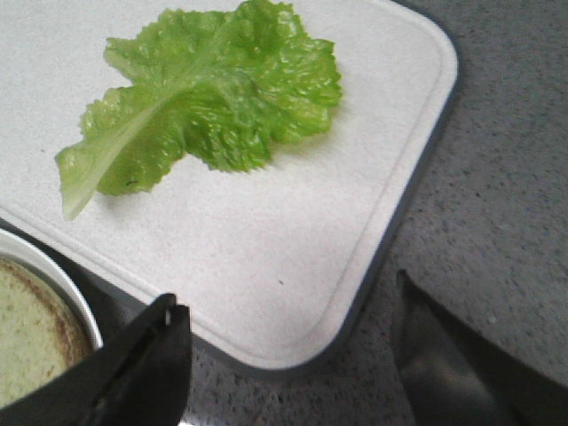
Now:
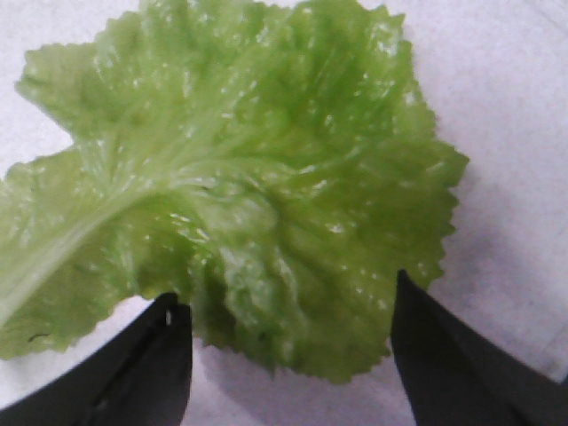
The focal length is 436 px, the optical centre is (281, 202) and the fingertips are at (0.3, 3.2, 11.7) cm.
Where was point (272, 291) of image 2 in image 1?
[255, 108]
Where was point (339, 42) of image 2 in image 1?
[264, 18]
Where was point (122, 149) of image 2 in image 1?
[164, 77]
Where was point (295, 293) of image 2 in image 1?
[267, 111]
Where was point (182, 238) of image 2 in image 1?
[203, 120]
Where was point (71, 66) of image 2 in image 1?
[127, 47]
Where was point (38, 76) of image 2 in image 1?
[113, 49]
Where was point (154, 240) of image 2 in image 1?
[188, 121]
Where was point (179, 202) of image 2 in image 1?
[199, 90]
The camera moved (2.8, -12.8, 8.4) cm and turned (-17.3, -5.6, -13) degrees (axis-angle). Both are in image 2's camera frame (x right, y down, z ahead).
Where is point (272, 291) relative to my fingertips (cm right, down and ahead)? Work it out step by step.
Same point in image 1: (255, 108)
Lens distortion: small
Without the rotation = (255, 108) rotated by (17.3, 5.6, 13) degrees = (338, -42)
Disparity in y = -42 - 291 = -333 px
Pixels from centre = -42 - 202 = -244 px
Depth = (focal length · move down - pixels from centre · move ahead) / disparity = (436 · (-12.8) - (-244) · 8.4) / (-333) = (-5580.8 - (-2049.6)) / (-333) = -3531.2 / (-333) = 10.6 cm
Right of the camera = (x - centre x) · depth / focal length = (272 - 281) · 10.6 / 436 = -0.2 cm
Down from the camera = (y - centre y) · depth / focal length = (291 - 202) · 10.6 / 436 = 2.2 cm
Offset = (right, down, depth) - fingertips = (-0.2, 2.2, 10.6) - (0.3, 3.2, 11.7) = (-0.5, -1.0, -1.1) cm
Would closing now pinch that exact spot? maybe
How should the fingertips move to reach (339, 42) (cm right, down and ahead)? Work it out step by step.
Same point in image 1: (264, 18)
Lens distortion: small
Without the rotation = (264, 18) rotated by (17.3, 5.6, 13) degrees = (375, -160)
Disparity in y = -160 - 42 = -202 px
Pixels from centre = -160 - 202 = -362 px
Depth = (focal length · move down - pixels from centre · move ahead) / disparity = (436 · (-12.8) - (-362) · 8.4) / (-202) = (-5580.8 - (-3040.8)) / (-202) = -2540 / (-202) = 12.6 cm
Right of the camera = (x - centre x) · depth / focal length = (339 - 281) · 12.6 / 436 = 1.7 cm
Down from the camera = (y - centre y) · depth / focal length = (42 - 202) · 12.6 / 436 = -4.6 cm
Offset = (right, down, depth) - fingertips = (1.7, -4.6, 12.6) - (0.3, 3.2, 11.7) = (1.4, -7.8, 0.9) cm
Would closing now pinch that exact spot? no
